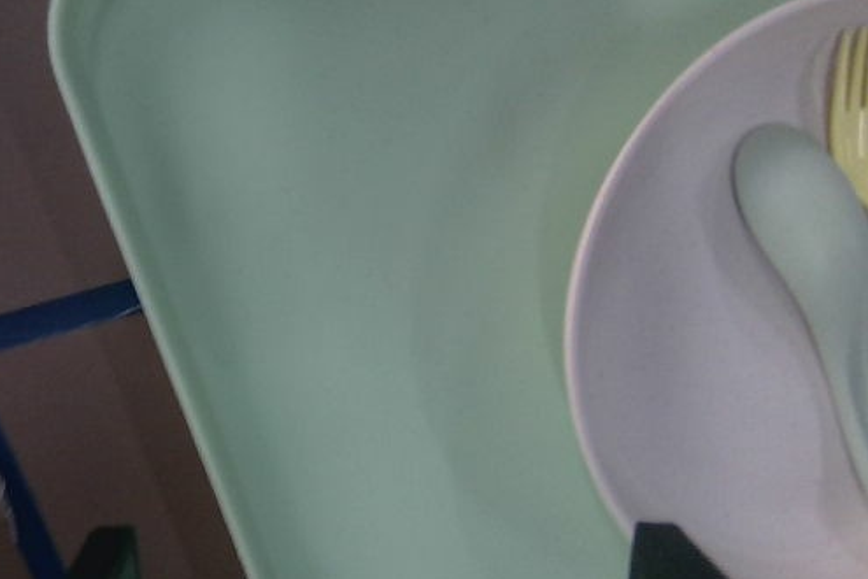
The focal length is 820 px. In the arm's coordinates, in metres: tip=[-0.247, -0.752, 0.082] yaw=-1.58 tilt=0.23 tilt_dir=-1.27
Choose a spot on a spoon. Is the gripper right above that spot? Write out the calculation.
Spoon: pixel (802, 209)
Going straight down, the gripper lands at: (310, 447)
Gap right in the picture ≈ 0.141 m
Gap up in the picture ≈ 0.065 m
Picture right, in the arm's axes = (cos(yaw), sin(yaw)) = (cos(-1.58), sin(-1.58)) = (-0.009, -1.000)
Picture up, in the arm's axes = (-sin(yaw), cos(yaw)) = (1.000, -0.009)
Move = gap right × picture right + gap up × picture up = 0.141 × (-0.009, -1.000) + 0.065 × (1.000, -0.009) = (0.064, -0.142) m
New position = tip + move = (-0.247, -0.752) + (0.064, -0.142) = (-0.183, -0.894) m
Distance to move = √(0.064² + (-0.142)²) = 0.156 m
Lined up (within 0.02 m)? 0.156 ≥ 0.02, so no
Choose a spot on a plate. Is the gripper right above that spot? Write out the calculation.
Plate: pixel (704, 414)
Going straight down, the gripper lands at: (310, 447)
Gap right in the picture ≈ 0.122 m
Gap up in the picture ≈ 0.004 m
Picture right, in the arm's axes = (cos(yaw), sin(yaw)) = (cos(-1.58), sin(-1.58)) = (-0.009, -1.000)
Picture up, in the arm's axes = (-sin(yaw), cos(yaw)) = (1.000, -0.009)
Move = gap right × picture right + gap up × picture up = 0.122 × (-0.009, -1.000) + 0.004 × (1.000, -0.009) = (0.003, -0.122) m
New position = tip + move = (-0.247, -0.752) + (0.003, -0.122) = (-0.244, -0.874) m
Distance to move = √(0.003² + (-0.122)²) = 0.122 m
Lined up (within 0.02 m)? 0.122 ≥ 0.02, so no
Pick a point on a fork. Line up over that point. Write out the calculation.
Fork: pixel (840, 134)
Going straight down, the gripper lands at: (310, 447)
Gap right in the picture ≈ 0.156 m
Gap up in the picture ≈ 0.087 m
Picture right, in the arm's axes = (cos(yaw), sin(yaw)) = (cos(-1.58), sin(-1.58)) = (-0.009, -1.000)
Picture up, in the arm's axes = (-sin(yaw), cos(yaw)) = (1.000, -0.009)
Move = gap right × picture right + gap up × picture up = 0.156 × (-0.009, -1.000) + 0.087 × (1.000, -0.009) = (0.086, -0.157) m
New position = tip + move = (-0.247, -0.752) + (0.086, -0.157) = (-0.161, -0.909) m
Distance to move = √(0.086² + (-0.157)²) = 0.179 m
Lined up before moving (within 0.02 m)? 0.179 ≥ 0.02, so no
